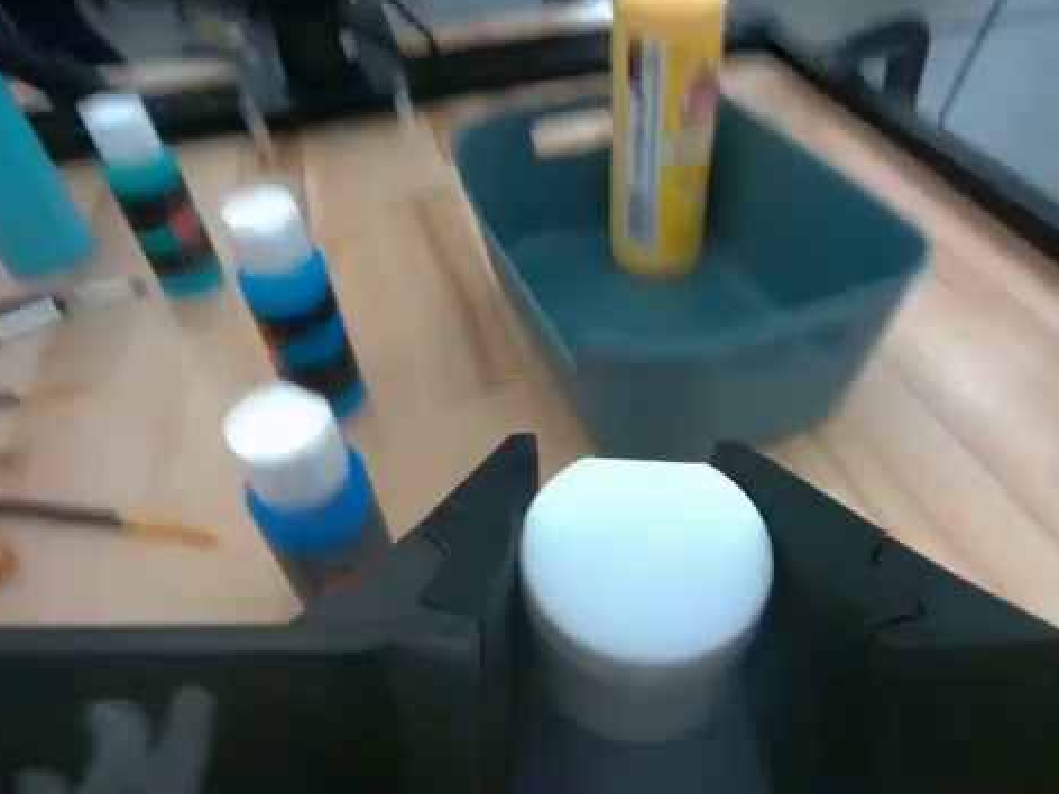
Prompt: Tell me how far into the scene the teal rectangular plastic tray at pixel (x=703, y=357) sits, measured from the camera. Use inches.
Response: 9.2 in.

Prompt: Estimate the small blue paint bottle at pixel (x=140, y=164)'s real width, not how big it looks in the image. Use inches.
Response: 1.3 in.

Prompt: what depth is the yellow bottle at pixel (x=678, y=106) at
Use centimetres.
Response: 32.1 cm.

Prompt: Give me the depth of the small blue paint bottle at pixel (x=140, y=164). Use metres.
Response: 0.346 m.

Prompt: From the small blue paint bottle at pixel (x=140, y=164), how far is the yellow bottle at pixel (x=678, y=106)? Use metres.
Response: 0.256 m.

